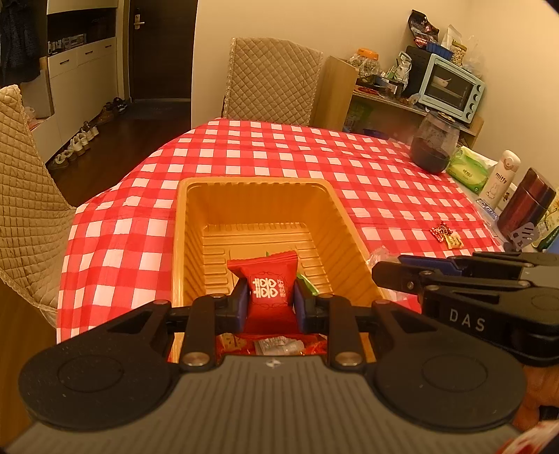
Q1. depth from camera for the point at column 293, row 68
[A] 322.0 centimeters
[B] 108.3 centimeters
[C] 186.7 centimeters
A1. B

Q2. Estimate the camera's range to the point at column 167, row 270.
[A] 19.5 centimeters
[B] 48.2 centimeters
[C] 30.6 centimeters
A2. C

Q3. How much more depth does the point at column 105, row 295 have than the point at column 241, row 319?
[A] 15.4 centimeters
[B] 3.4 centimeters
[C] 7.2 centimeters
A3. A

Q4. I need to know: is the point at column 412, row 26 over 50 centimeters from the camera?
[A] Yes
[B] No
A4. A

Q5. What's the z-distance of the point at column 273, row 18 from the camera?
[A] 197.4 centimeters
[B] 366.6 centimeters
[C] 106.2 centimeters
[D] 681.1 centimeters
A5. C

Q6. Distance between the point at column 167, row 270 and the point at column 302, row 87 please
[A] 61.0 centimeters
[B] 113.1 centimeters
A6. B

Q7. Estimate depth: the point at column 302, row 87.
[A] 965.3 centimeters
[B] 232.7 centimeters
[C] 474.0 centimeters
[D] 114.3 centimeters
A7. D

